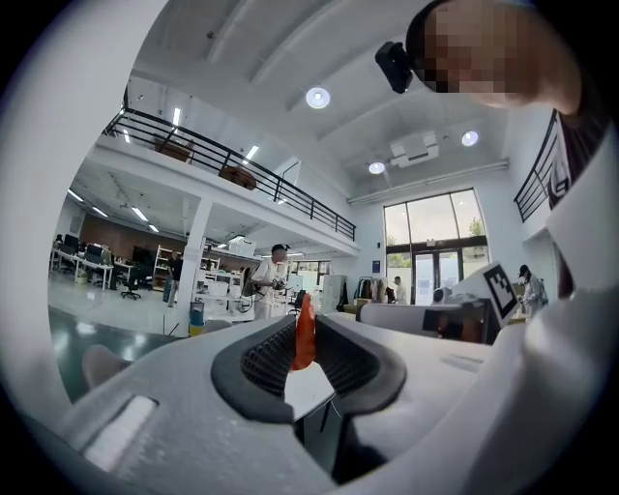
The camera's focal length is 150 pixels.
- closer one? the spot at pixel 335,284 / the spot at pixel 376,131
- The spot at pixel 376,131 is in front.
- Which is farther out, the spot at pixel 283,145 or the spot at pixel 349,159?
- It would be the spot at pixel 349,159.
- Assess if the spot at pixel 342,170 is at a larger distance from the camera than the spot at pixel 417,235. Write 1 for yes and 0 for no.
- 1
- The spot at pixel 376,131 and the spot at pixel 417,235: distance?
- Somewhere around 3.73 m.
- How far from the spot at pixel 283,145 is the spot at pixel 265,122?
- 0.84 m
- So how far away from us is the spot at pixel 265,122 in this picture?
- About 3.24 m from the camera.
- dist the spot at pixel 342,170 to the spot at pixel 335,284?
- Close to 4.61 m.
